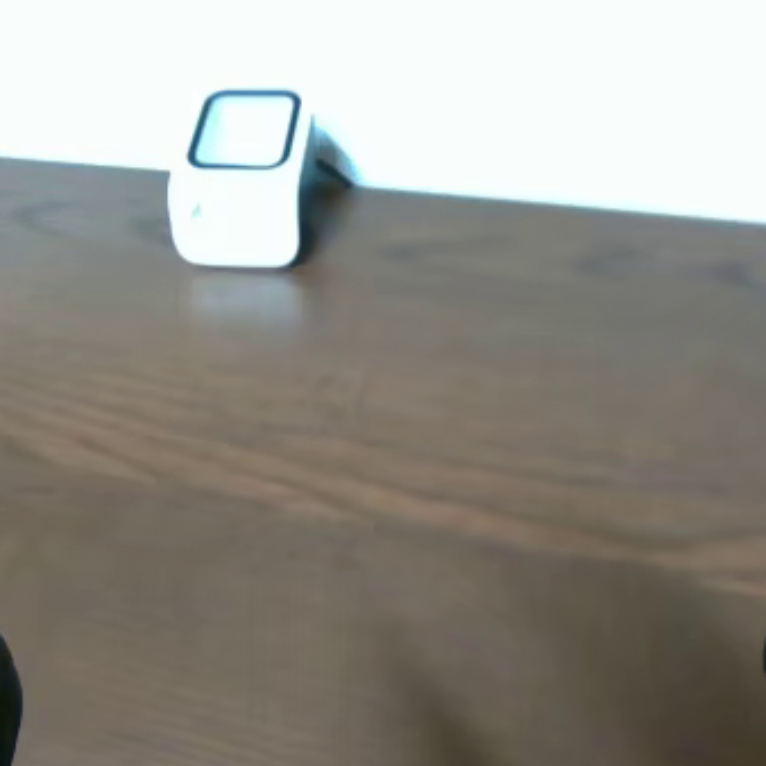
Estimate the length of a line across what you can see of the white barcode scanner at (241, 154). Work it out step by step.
Physical size ≈ 12.6 cm
Opposite edges: (241, 91), (241, 266)
Size in the image = 266 - 91 = 175 px
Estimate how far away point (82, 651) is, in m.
0.288
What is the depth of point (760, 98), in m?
0.484
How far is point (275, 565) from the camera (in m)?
0.318
